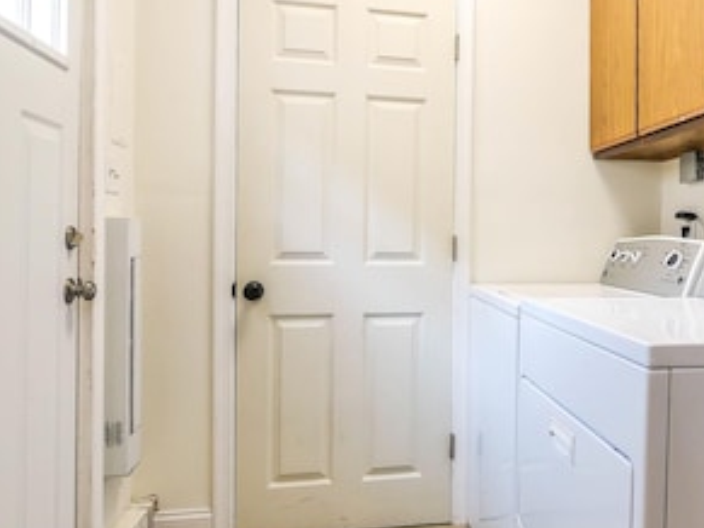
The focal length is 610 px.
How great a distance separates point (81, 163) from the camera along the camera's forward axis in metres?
1.87

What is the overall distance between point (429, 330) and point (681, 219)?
104 cm

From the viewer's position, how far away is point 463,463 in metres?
2.27

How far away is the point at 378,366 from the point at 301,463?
432 millimetres

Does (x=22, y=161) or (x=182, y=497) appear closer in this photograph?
(x=22, y=161)

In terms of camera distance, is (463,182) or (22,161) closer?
(22,161)

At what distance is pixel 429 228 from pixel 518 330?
0.82 m

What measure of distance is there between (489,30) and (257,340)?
4.71ft

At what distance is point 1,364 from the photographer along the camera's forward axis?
153 centimetres

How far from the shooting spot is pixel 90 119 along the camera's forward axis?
6.18 feet

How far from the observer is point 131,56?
2.23 meters

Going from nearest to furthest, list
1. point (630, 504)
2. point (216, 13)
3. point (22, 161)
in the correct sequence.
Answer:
1. point (630, 504)
2. point (22, 161)
3. point (216, 13)

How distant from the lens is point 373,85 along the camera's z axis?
2256 mm

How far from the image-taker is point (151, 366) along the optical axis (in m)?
2.30

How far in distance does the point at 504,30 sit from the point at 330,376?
1.46 meters

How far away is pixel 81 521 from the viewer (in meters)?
1.94

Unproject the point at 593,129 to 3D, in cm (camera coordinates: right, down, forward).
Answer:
(95, -52, 221)

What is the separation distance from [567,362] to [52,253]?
4.26 feet

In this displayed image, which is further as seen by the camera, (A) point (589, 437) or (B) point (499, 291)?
(B) point (499, 291)

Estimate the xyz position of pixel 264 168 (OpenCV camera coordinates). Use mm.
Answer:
(-272, -339, 2281)

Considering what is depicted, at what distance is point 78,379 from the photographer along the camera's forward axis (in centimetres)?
190

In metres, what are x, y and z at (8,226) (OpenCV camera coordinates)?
(-0.71, -0.08, 1.55)

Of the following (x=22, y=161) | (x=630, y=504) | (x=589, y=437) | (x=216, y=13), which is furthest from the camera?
(x=216, y=13)
